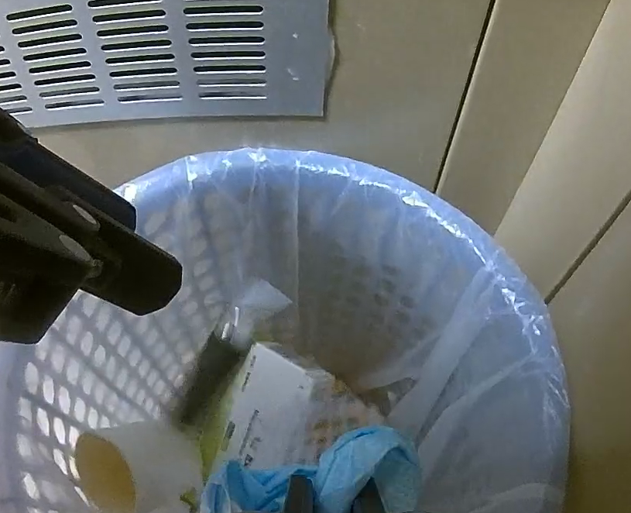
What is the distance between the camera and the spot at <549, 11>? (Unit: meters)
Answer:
I'd say 0.196 meters.
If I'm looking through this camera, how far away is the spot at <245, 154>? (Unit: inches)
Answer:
The depth is 10.7 inches.
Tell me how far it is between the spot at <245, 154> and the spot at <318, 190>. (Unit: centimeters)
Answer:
roughly 3.9 centimeters
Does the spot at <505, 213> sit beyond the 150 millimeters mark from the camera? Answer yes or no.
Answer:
Yes.
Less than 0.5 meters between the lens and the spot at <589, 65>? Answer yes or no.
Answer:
Yes.
